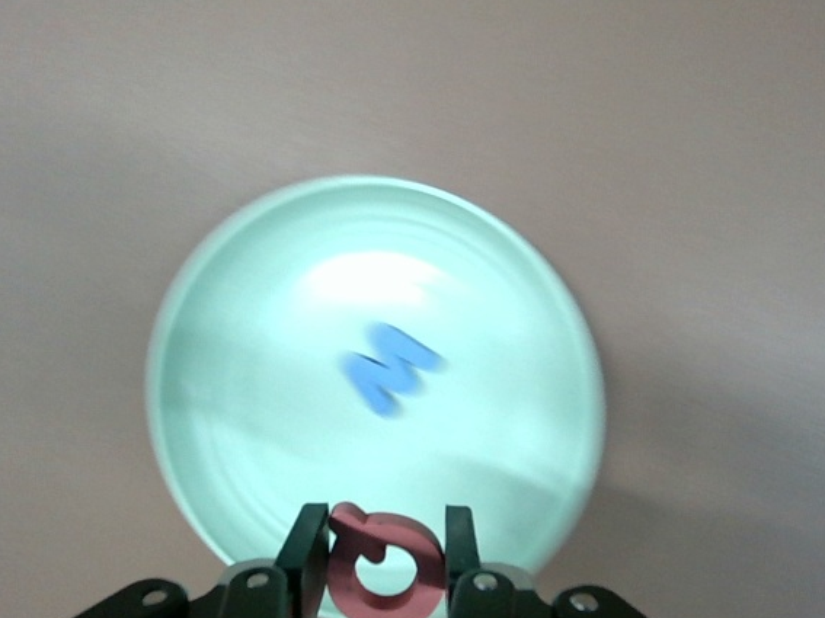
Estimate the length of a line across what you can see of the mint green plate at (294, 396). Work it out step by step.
Real span ≈ 19.9 cm
Opposite edges: (147, 365), (600, 378)
Span in the image = √((600 − 147)² + (378 − 365)²) = 453 px
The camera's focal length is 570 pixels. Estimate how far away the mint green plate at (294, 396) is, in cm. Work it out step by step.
Depth = focal length × real span ÷ span in the image = 570 × 19.9 ÷ 453 = 25.0 cm
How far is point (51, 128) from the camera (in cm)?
27.8
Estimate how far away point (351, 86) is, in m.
0.256
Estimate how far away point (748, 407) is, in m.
0.248
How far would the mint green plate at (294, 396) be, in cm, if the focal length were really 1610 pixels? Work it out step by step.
Depth = focal length × real span ÷ span in the image = 1610 × 19.9 ÷ 453 = 70.7 cm
